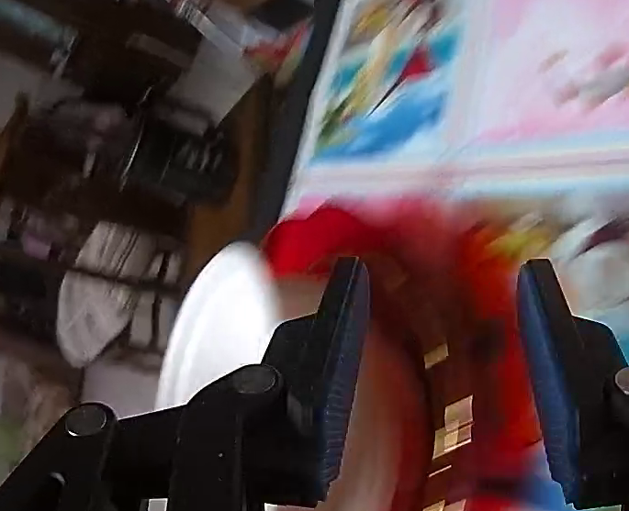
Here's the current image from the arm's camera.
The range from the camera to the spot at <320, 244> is 0.26 m.
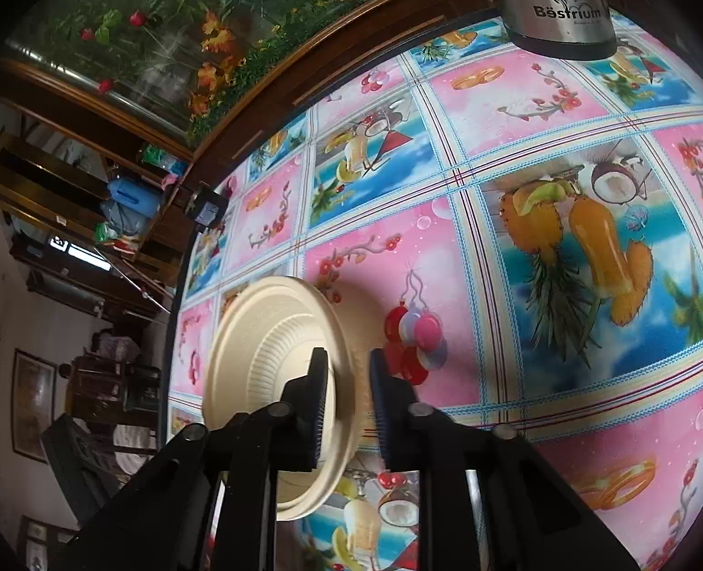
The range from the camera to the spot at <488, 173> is 0.15 m.
